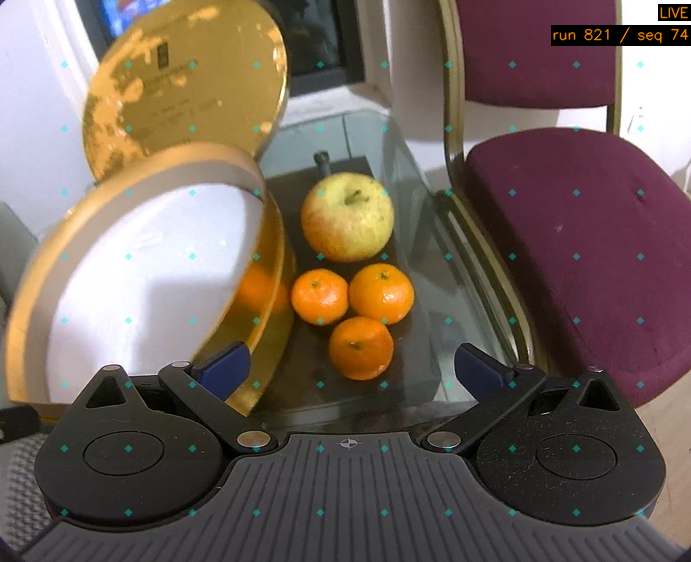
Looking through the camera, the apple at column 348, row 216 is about 246 mm away.
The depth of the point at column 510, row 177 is 339 mm.
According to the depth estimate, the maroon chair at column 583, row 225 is 281 mm from the camera.
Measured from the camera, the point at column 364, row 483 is 46 mm away.
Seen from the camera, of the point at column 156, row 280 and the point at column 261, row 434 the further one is the point at column 156, row 280.
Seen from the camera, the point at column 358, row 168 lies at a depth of 435 mm.
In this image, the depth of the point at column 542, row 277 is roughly 261 mm.
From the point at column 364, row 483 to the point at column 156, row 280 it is 326 mm.
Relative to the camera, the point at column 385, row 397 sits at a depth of 241 mm.
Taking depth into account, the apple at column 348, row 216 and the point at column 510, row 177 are 223 mm apart.
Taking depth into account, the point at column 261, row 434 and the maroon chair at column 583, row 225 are 357 mm apart.
